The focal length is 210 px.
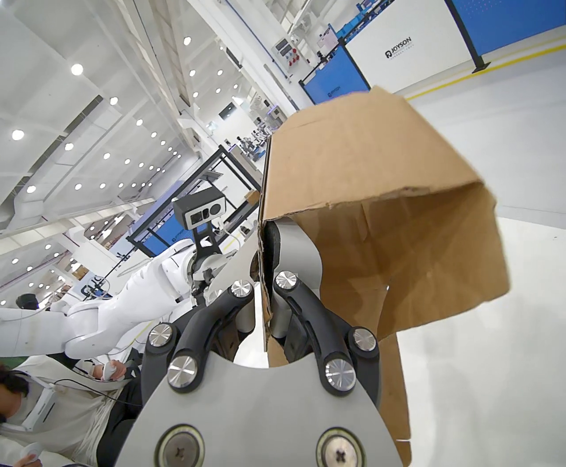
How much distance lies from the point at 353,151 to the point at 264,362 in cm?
42.5

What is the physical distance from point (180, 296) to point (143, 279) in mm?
77

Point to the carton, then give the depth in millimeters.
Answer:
(376,186), 91 millimeters

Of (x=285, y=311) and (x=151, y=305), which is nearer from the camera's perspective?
(x=285, y=311)

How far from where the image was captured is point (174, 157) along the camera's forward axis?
6082 millimetres

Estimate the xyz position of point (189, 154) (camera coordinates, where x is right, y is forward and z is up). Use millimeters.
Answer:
(-2383, 6118, 2072)

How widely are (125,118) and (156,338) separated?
612.3cm

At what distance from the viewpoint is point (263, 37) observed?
3095 millimetres

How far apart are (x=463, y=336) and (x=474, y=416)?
0.077 meters

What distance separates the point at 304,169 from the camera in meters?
0.110

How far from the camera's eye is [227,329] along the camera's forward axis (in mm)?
76

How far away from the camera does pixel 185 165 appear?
20.074 feet

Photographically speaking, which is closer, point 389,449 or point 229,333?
point 389,449

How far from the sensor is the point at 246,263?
10.0cm

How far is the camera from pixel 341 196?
9.3 centimetres

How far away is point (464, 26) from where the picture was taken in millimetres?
1724

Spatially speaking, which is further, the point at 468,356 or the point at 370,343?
the point at 468,356

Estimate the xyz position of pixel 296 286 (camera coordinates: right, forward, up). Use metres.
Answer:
(0.009, 0.081, -0.023)
